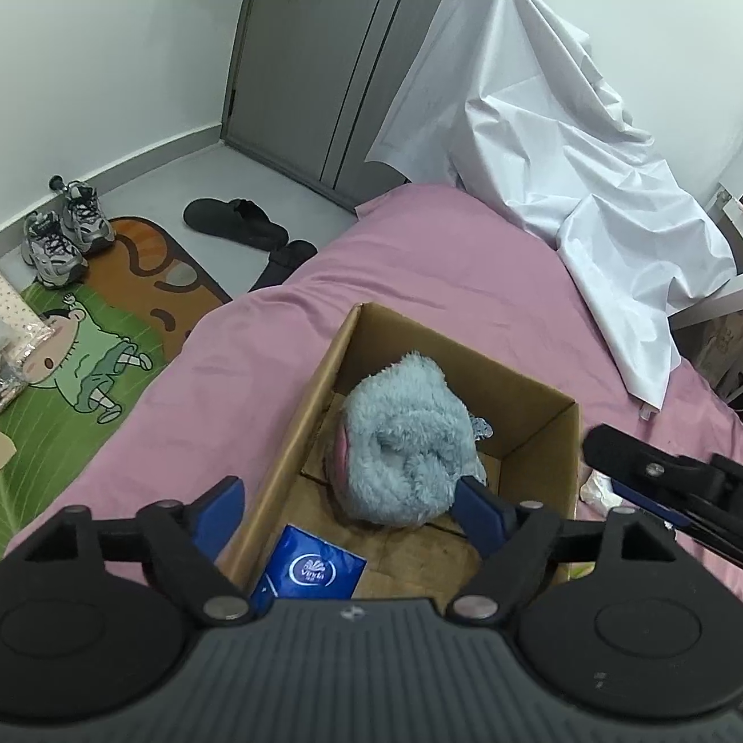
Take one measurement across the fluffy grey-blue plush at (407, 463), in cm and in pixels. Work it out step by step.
Physical span ≈ 8.6 cm
Edges: (360, 380), (438, 516)
Span in the image = sqrt((438 - 360)^2 + (516 - 380)^2) = 157 px
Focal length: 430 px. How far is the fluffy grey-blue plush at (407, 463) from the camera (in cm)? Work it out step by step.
Distance from the camera = focal length * physical span / span in the image = 430 * 8.6 / 157 = 23.6 cm
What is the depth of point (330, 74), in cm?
97.3
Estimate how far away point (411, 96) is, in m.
0.58
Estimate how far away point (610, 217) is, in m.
0.54
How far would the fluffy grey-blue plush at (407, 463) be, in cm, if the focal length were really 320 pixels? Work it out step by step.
Distance from the camera = focal length * physical span / span in the image = 320 * 8.6 / 157 = 17.5 cm
